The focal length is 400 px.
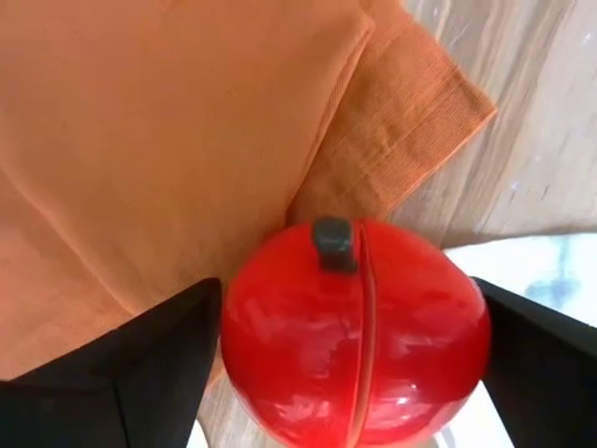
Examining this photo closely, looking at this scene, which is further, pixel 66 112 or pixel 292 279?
pixel 66 112

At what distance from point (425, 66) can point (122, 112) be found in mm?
87

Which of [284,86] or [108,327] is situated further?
[108,327]

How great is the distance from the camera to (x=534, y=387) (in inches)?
2.94

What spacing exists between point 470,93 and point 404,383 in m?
0.08

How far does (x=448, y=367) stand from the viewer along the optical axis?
7.6 centimetres

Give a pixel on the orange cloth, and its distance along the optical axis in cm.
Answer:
(124, 162), 12.3 cm

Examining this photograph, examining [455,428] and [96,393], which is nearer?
[96,393]

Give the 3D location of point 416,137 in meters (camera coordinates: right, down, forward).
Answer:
(0.032, -0.023, 0.109)

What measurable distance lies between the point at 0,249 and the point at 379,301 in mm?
128

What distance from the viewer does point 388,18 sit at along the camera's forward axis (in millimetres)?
103

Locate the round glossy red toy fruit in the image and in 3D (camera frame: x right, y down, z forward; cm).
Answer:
(355, 335), at (1.1, 2.1, 7.5)

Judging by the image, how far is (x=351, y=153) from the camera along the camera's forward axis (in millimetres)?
113

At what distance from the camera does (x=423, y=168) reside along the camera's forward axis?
0.11 meters

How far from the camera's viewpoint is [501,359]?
0.09 metres

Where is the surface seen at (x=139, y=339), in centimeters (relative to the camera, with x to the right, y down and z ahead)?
(-2.8, 2.0, 7.1)

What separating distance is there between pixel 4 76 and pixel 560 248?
0.17 m

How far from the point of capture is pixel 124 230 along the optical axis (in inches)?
4.99

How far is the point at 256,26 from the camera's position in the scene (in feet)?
0.36
